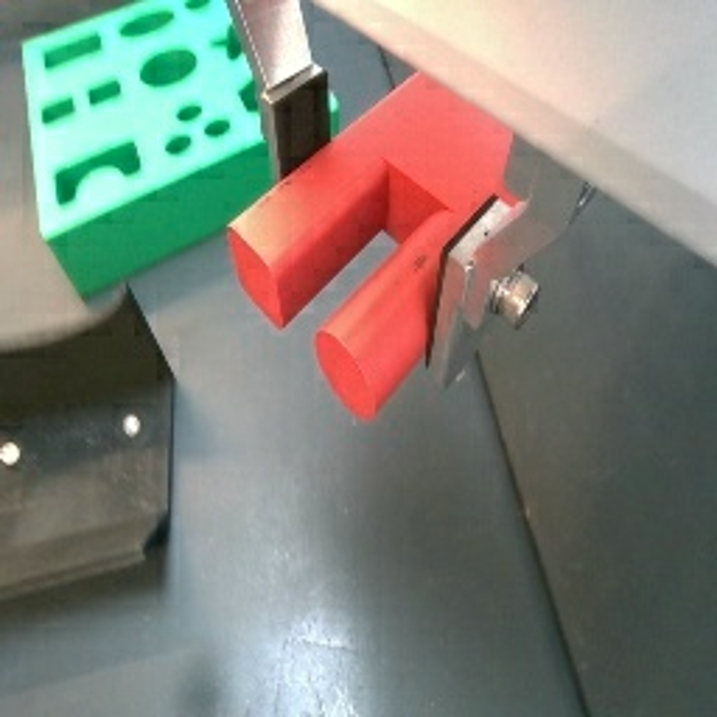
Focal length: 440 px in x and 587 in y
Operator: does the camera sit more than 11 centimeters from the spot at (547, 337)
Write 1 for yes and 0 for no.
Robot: 1
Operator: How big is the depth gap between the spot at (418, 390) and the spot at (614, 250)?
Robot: 5.7 centimeters.
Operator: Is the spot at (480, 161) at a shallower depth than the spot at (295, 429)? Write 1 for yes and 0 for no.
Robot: 1
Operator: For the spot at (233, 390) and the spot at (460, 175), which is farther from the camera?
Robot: The spot at (233, 390).
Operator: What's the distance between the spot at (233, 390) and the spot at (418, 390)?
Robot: 12.5 centimeters.
